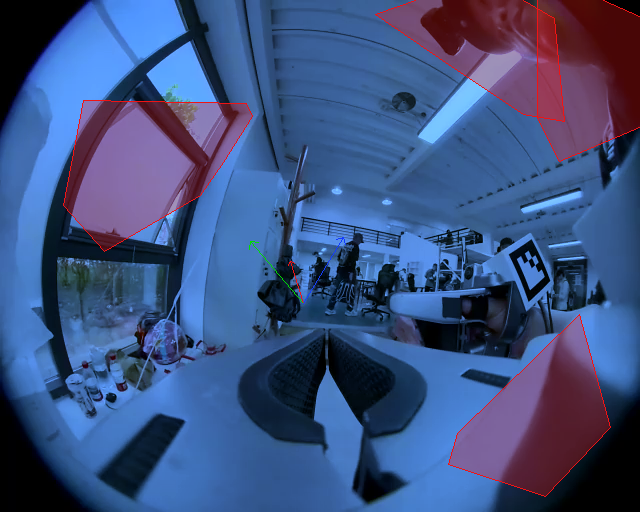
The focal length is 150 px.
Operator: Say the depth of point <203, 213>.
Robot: 0.99 m
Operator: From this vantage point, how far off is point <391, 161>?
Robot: 1.97 m
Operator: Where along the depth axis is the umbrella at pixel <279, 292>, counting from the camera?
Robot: 0.49 m
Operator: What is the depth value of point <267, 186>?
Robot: 1.06 m
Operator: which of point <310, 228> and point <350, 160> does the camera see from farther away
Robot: Point <310, 228>
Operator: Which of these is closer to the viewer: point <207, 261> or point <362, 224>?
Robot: Point <207, 261>
